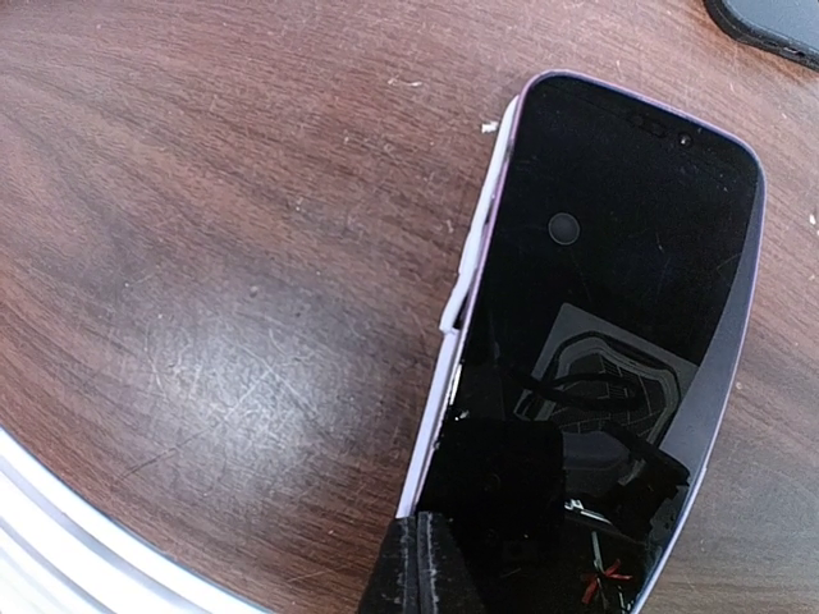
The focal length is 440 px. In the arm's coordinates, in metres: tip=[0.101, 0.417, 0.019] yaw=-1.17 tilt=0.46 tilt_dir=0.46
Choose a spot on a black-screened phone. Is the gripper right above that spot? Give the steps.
Black-screened phone: at (614, 256)
Going straight down, the gripper lands at: (424, 513)
Error right in the picture ≈ 0.043 m
Error up in the picture ≈ 0.064 m
Picture right, in the arm's axes = (cos(yaw), sin(yaw)) = (cos(-1.17), sin(-1.17)) = (0.390, -0.921)
Picture up, in the arm's axes = (-sin(yaw), cos(yaw)) = (0.921, 0.390)
Move = error right * picture right + error up * picture up = 0.043 * (0.390, -0.921) + 0.064 * (0.921, 0.390) = (0.076, -0.015) m
Target = tip + move = (0.101, 0.417) + (0.076, -0.015) = (0.177, 0.402) m
Distance to move = sqrt(0.076^2 + (-0.015)^2) = 0.077 m
Lined up (within 0.02 m)? 0.077 >= 0.02, so no
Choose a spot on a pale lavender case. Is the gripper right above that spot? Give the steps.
Pale lavender case: at (483, 243)
Going straight down, the gripper lands at: (424, 513)
Error right in the picture ≈ 0.015 m
Error up in the picture ≈ 0.068 m
Picture right, in the arm's axes = (cos(yaw), sin(yaw)) = (cos(-1.17), sin(-1.17)) = (0.390, -0.921)
Picture up, in the arm's axes = (-sin(yaw), cos(yaw)) = (0.921, 0.390)
Move = error right * picture right + error up * picture up = 0.015 * (0.390, -0.921) + 0.068 * (0.921, 0.390) = (0.068, 0.013) m
Target = tip + move = (0.101, 0.417) + (0.068, 0.013) = (0.169, 0.430) m
Distance to move = sqrt(0.068^2 + 0.013^2) = 0.069 m
Lined up (within 0.02 m)? 0.069 >= 0.02, so no
